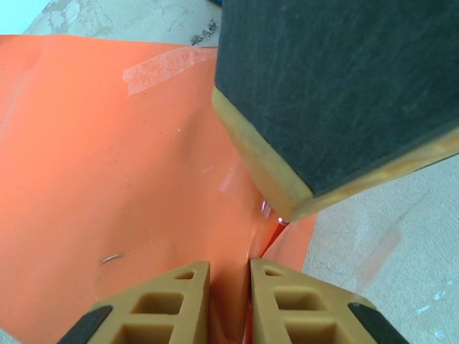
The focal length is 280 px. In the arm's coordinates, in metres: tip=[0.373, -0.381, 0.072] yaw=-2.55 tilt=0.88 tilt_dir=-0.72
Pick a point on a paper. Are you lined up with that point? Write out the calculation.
Paper: pixel (107, 179)
Where the gripper would land if lowered straight down: (229, 272)
Gap right in the image ≈ -0.068 m
Gap up in the image ≈ 0.046 m
Image right, in the arm's axes = (cos(yaw), sin(yaw)) = (cos(-2.55), sin(-2.55)) = (-0.830, -0.558)
Image up, in the arm's axes = (-sin(yaw), cos(yaw)) = (0.558, -0.830)
Move = gap right × image right + gap up × image up = -0.068 × (-0.830, -0.558) + 0.046 × (0.558, -0.830) = (0.082, 0.000) m
New position = tip + move = (0.373, -0.381) + (0.082, 0.000) = (0.455, -0.381) m
Length of the move = √(0.082² + 0.000²) = 0.082 m
Lined up (within 0.02 m)? 0.082 ≥ 0.02, so no
